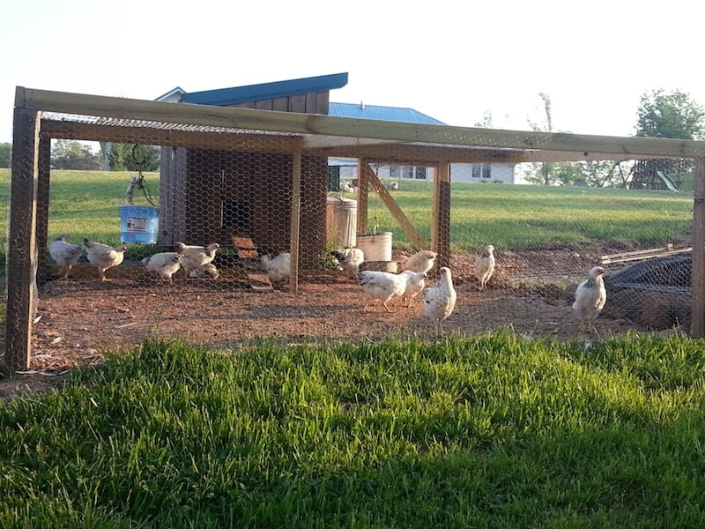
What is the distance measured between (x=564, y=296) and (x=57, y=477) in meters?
6.47

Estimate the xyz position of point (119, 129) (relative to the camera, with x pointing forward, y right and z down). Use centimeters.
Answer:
(641, -212, -123)

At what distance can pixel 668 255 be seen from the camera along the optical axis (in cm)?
890

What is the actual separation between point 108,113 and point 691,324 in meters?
4.96

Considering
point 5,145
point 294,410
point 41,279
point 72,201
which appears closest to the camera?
point 294,410

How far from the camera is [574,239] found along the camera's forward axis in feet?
44.2

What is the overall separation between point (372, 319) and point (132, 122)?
9.16 feet

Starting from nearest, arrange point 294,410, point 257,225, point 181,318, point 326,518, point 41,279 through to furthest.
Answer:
point 326,518, point 294,410, point 181,318, point 41,279, point 257,225

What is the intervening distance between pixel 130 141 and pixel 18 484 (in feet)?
14.7

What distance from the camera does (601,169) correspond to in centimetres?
4094

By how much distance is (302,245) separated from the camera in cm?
953

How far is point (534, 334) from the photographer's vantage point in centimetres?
601

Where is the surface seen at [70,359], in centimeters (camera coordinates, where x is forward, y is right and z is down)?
(444, -177, 60)

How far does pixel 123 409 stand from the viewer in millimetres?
3312

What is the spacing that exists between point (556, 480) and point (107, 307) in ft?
16.7

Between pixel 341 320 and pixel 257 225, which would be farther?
pixel 257 225

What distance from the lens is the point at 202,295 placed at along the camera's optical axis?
25.6 feet

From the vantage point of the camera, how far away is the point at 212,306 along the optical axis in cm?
713

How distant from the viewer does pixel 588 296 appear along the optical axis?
6.18 m

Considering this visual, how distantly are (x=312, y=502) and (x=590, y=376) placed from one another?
2.18 m

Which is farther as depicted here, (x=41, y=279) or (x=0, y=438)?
(x=41, y=279)

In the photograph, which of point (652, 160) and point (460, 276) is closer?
point (652, 160)

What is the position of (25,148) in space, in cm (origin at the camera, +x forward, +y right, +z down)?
(398, -184, -65)
